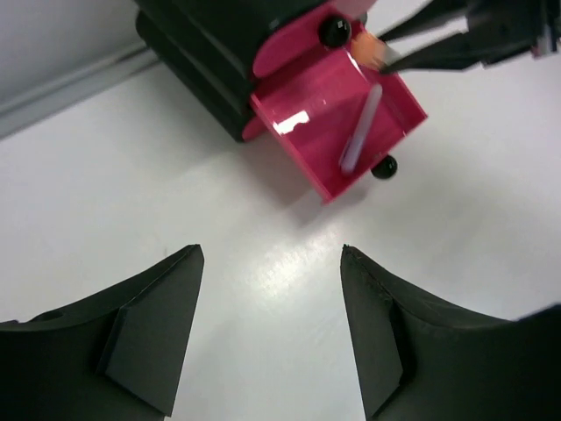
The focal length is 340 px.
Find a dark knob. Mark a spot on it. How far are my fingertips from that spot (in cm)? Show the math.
Where the fingertips would meet: at (268, 253), depth ≈ 14.9 cm
Dark knob: at (334, 32), depth ≈ 31.2 cm
Forward = object depth - fingertip depth = 31.2 - 14.9 = 16.3 cm
Right of the fingertips ≈ 5.3 cm
Down from the fingertips ≈ -18.1 cm
Distance = √(forward² + right² + down²) = √(16.3² + 5.3² + (-18.1)²) = 24.9 cm
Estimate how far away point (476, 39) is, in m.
0.241
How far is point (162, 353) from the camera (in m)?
0.103
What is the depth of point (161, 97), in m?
0.434
